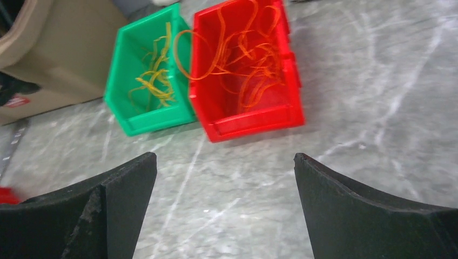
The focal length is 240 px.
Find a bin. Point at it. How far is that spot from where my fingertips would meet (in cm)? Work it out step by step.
Where the fingertips would meet: pixel (224, 157), depth ≈ 14.9 cm
Bin: pixel (143, 116), depth ≈ 33.9 cm
Forward = object depth − fingertip depth = 33.9 − 14.9 = 19.0 cm
Right of the fingertips ≈ -12.4 cm
Down from the fingertips ≈ -3.6 cm
Straight-line distance = √(forward² + right² + down²) = √(19.0² + (-12.4)² + (-3.6)²) = 23.0 cm
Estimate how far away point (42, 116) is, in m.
0.54
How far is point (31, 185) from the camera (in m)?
0.46
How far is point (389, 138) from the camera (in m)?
0.25
